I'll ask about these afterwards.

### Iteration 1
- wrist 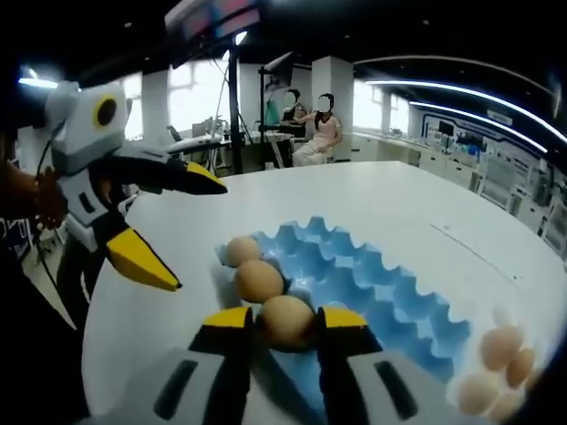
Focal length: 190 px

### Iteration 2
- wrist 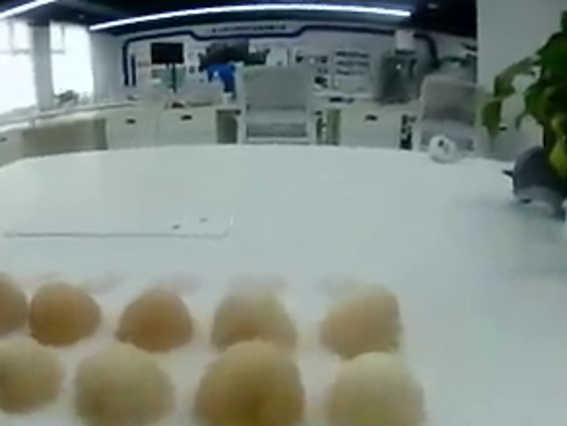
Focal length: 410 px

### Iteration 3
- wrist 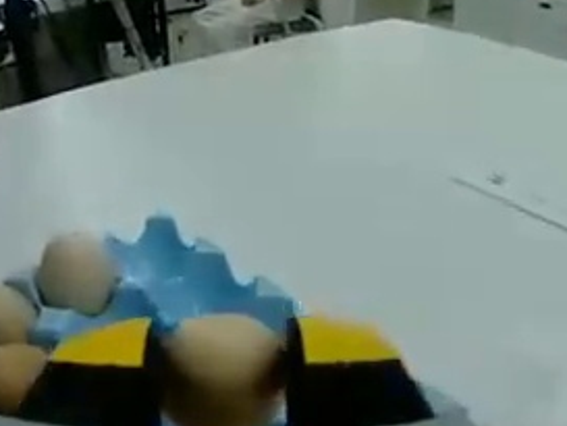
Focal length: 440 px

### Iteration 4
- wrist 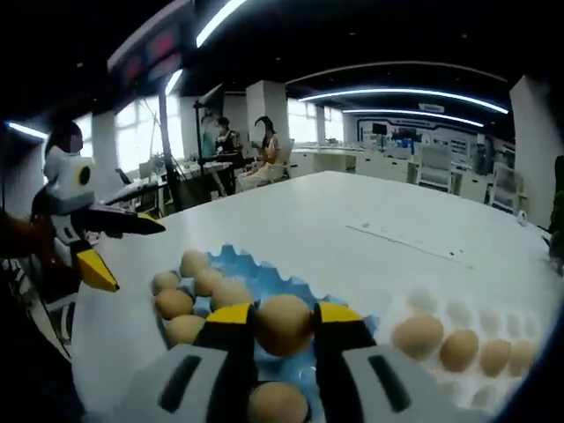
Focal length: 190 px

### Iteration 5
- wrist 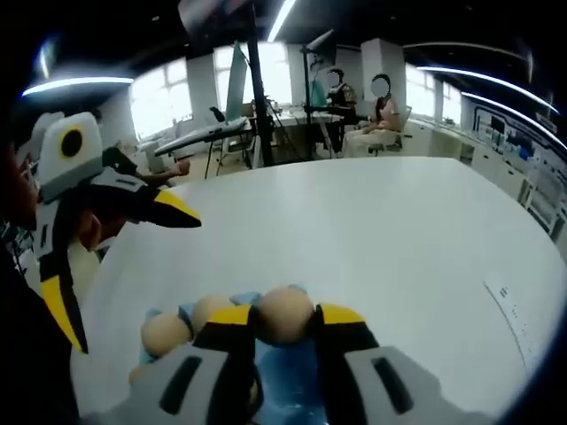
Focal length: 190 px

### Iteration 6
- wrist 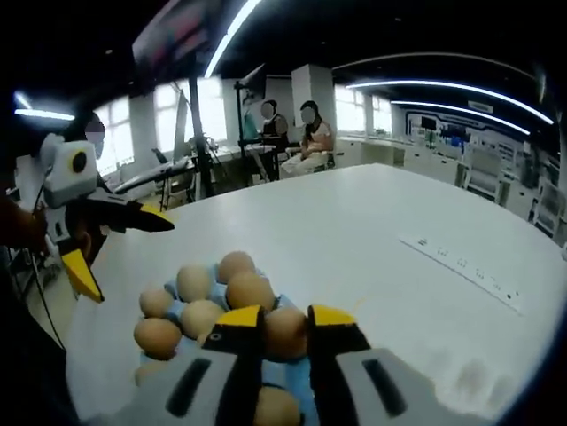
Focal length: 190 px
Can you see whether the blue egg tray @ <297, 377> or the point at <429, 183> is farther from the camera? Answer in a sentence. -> Seen from the camera, of the blue egg tray @ <297, 377> and the point at <429, 183> the further one is the point at <429, 183>.
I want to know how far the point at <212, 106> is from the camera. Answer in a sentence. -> The estimated depth of the point at <212, 106> from the camera is 135.5 in.
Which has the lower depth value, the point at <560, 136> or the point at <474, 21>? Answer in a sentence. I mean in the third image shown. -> Weighing the point at <560, 136> against the point at <474, 21> for camera distance, the nearer is the point at <560, 136>.
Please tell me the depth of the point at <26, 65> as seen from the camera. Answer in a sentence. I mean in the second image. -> In camera coordinates, the point at <26, 65> has a depth of 194.7 in.
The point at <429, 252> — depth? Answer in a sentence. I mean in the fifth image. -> Seen from the camera, the point at <429, 252> lies at a depth of 7.4 in.
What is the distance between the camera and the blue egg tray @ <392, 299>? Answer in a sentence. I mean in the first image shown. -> Judging by eye, the blue egg tray @ <392, 299> is 4.7 in from the camera.
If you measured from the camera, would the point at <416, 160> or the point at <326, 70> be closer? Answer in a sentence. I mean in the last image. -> Of the two, the point at <416, 160> and the point at <326, 70>, the one nearest the camera is the point at <416, 160>.
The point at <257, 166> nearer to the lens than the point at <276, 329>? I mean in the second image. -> no
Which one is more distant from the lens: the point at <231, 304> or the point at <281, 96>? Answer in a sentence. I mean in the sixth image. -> Of the point at <231, 304> and the point at <281, 96>, the camera is farther from the point at <281, 96>.
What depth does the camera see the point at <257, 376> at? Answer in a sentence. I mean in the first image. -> The point at <257, 376> lies at roughly 4.0 in from the camera.
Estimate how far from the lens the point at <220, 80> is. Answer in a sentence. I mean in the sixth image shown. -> The point at <220, 80> has a depth from the camera of 128.4 in.
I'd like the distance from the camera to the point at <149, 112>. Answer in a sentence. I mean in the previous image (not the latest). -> The distance between the lens and the point at <149, 112> is 116.0 in.
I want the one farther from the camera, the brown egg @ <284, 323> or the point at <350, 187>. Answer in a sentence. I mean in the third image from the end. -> Between the brown egg @ <284, 323> and the point at <350, 187>, the greater distance from the camera belongs to the point at <350, 187>.
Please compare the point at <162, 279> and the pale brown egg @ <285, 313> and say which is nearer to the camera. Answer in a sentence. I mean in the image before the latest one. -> Comparing the point at <162, 279> with the pale brown egg @ <285, 313>, the nearer to the camera is the pale brown egg @ <285, 313>.
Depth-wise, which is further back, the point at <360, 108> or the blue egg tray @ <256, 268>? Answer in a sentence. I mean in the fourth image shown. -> Between the point at <360, 108> and the blue egg tray @ <256, 268>, the greater distance from the camera belongs to the point at <360, 108>.
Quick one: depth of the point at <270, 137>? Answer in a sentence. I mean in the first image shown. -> The point at <270, 137> appears at a camera distance of 74.2 in.
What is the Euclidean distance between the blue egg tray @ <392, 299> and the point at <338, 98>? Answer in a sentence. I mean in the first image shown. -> The segment joining the blue egg tray @ <392, 299> and the point at <338, 98> has a length of 171.8 in.
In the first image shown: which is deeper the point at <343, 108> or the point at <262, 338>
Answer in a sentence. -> From the camera's viewpoint, the farther of the point at <343, 108> and the point at <262, 338> is the point at <343, 108>.
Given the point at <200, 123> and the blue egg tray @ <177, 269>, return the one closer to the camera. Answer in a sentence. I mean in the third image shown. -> Depth-wise, of the point at <200, 123> and the blue egg tray @ <177, 269>, the nearer is the blue egg tray @ <177, 269>.
